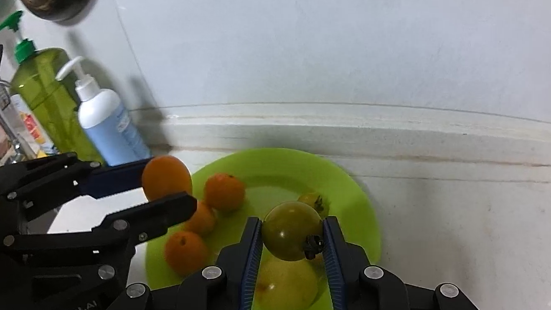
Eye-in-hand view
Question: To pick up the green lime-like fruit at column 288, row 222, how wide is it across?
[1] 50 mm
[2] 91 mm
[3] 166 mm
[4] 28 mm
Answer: [4] 28 mm

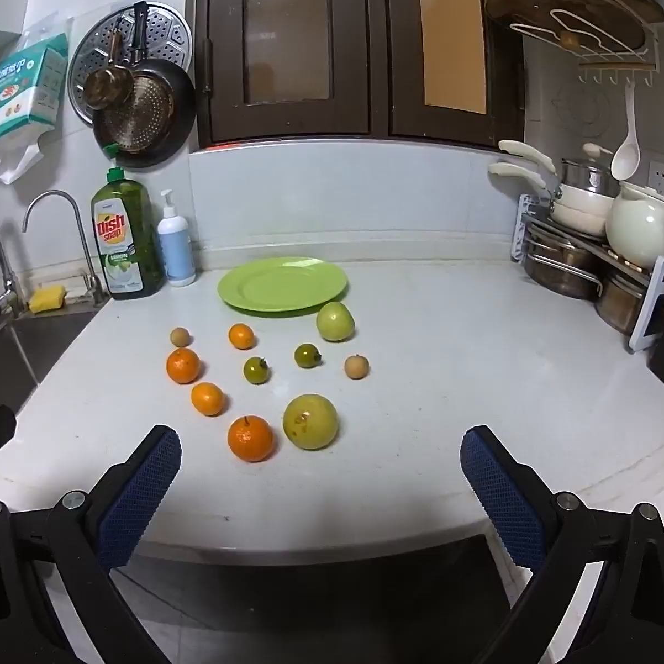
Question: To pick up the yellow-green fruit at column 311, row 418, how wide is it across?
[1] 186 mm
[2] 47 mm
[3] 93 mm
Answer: [2] 47 mm

